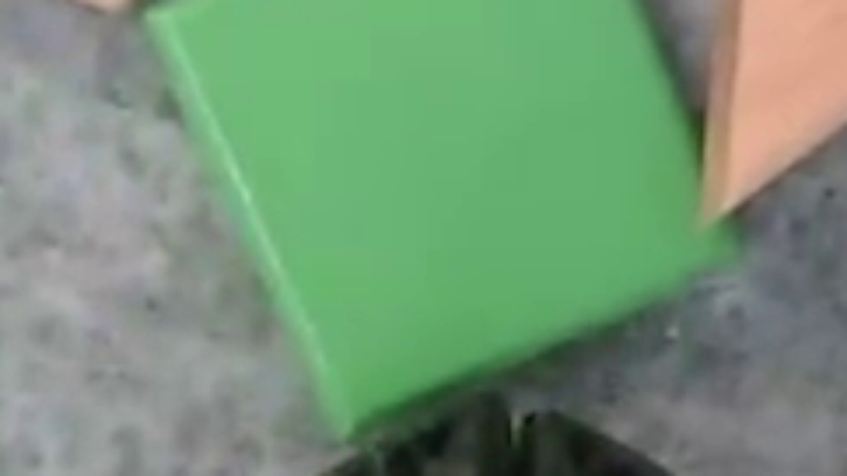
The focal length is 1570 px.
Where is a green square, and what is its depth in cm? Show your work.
Position in the image: (432, 106)
Edge pixels: (243, 225), (656, 53)
Size in pixels = √((656 − 243)² + (225 − 53)²) = 447 px
Real size ≈ 3.4 cm
Distance from the camera = focal length × real size ÷ size in pixels = 1570 × 3.4 ÷ 447 = 11.9 cm
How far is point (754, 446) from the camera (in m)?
0.135
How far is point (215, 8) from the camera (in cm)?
11.7
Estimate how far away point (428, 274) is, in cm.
12.0
